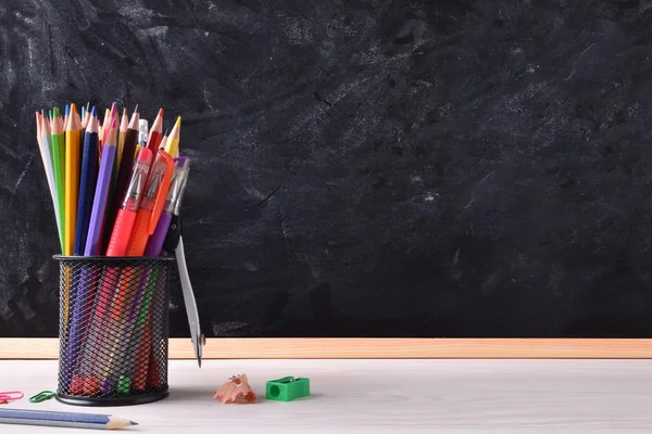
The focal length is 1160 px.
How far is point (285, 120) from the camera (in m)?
0.993
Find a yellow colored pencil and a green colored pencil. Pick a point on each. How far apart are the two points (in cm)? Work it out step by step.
Yellow colored pencil: at (72, 178), depth ≈ 74.6 cm
Green colored pencil: at (59, 168), depth ≈ 75.0 cm
Difference across the image ≈ 1.1 cm
Depth difference = 75.0 − 74.6 = 0.4 cm
Straight-line distance = √(difference across the image² + depth difference²) = √(1.1² + 0.4²) = 1.2 cm
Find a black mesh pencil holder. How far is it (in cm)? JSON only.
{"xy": [113, 330], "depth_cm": 74.1}
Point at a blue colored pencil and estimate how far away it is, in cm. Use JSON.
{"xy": [87, 182], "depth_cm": 74.4}
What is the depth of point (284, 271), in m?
0.986
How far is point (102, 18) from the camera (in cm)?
99.0
